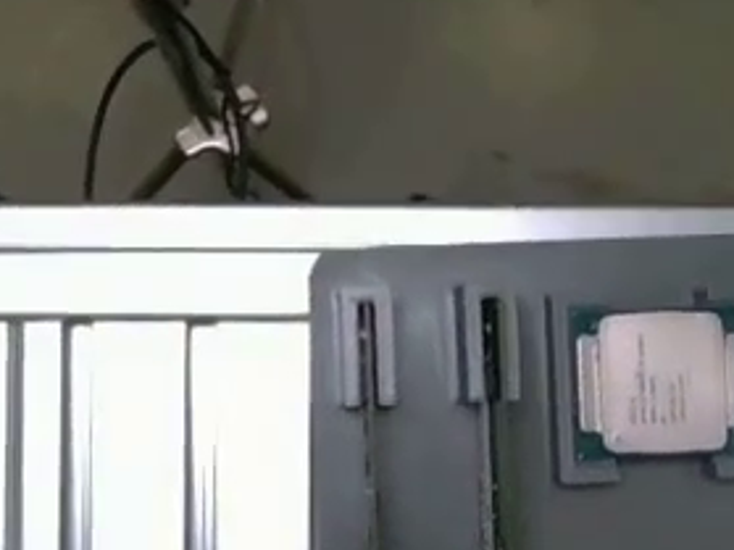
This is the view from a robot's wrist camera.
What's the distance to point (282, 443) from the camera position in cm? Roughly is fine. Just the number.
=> 32
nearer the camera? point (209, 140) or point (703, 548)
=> point (703, 548)
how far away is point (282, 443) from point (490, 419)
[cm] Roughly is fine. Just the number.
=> 7
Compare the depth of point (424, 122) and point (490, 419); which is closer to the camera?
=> point (490, 419)
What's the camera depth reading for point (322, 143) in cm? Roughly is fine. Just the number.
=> 119
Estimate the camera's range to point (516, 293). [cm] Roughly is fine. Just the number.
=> 32
